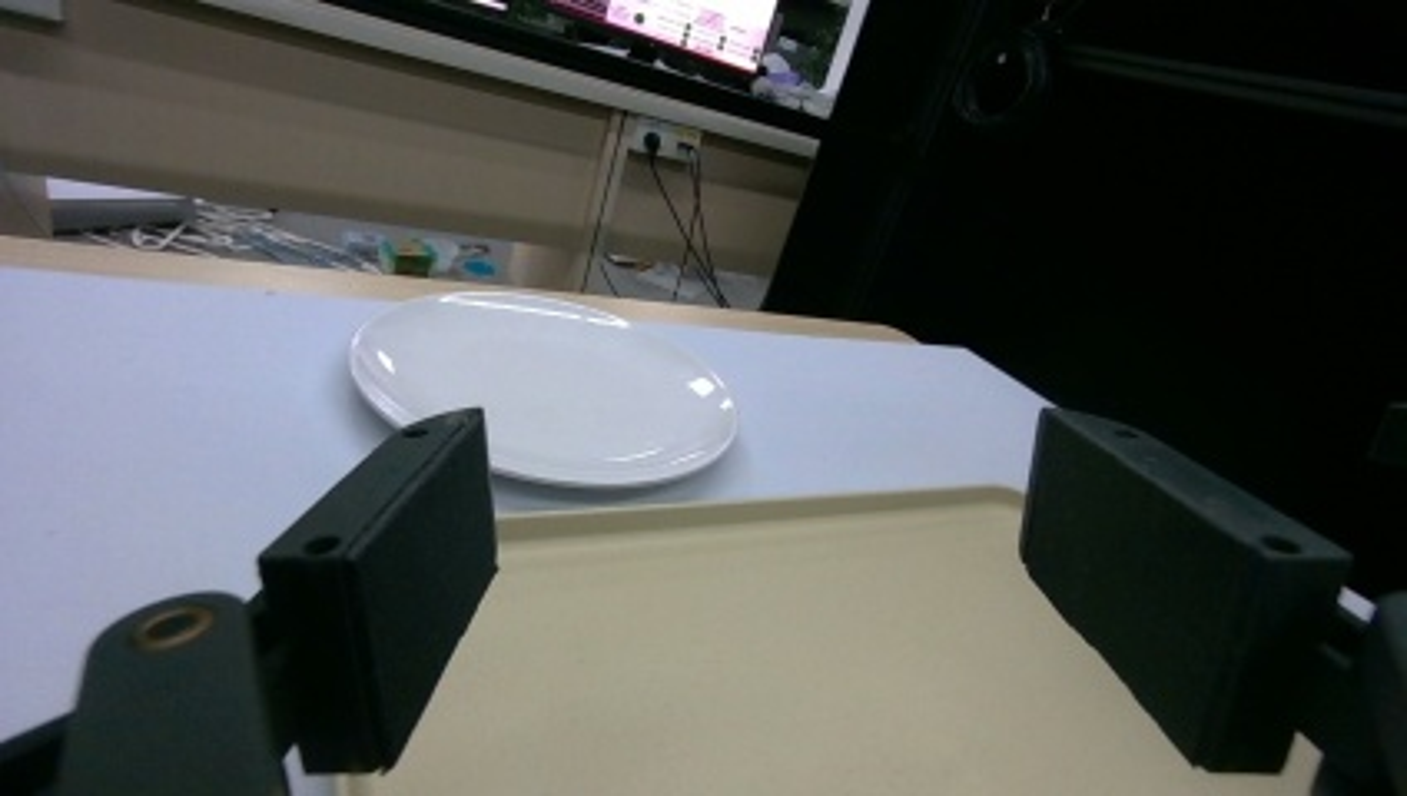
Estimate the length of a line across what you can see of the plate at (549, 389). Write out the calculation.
Actual span ≈ 20.0 cm
Edge pixels: (349, 347), (734, 432)
Span in pixels = √((734 - 349)² + (432 - 347)²) = 394 px
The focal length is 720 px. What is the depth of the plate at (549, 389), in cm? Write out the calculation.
Depth = focal length × actual span / span in pixels = 720 × 20.0 / 394 = 36.5 cm
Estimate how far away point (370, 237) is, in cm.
201.9
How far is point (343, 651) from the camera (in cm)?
6.2
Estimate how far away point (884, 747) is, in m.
0.252
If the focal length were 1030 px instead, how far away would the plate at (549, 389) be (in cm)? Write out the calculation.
Depth = focal length × actual span / span in pixels = 1030 × 20.0 / 394 = 52.3 cm
